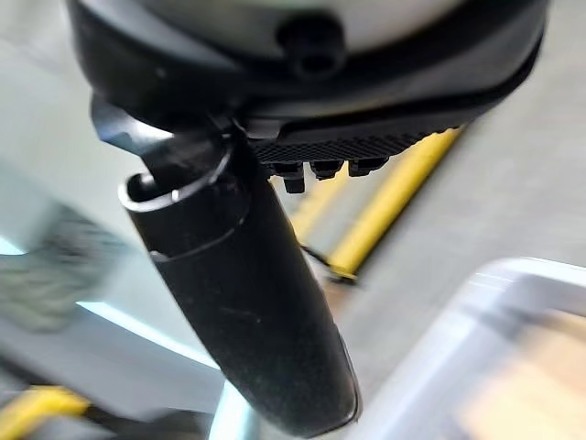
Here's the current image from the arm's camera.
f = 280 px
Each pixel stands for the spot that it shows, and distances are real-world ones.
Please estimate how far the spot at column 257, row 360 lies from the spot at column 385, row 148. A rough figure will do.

Around 0.07 meters.

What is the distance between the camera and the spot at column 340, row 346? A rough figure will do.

Maybe 0.09 meters.

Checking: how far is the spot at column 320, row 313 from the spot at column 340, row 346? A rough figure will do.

Just about 0.02 meters.

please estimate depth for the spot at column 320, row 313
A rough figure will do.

I'd say 0.08 meters.

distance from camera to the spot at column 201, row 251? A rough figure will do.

It's about 0.06 meters away.

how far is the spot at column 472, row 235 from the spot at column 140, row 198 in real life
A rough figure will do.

Around 1.21 meters, point to point.

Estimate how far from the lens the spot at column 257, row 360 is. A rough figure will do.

Around 0.07 meters.

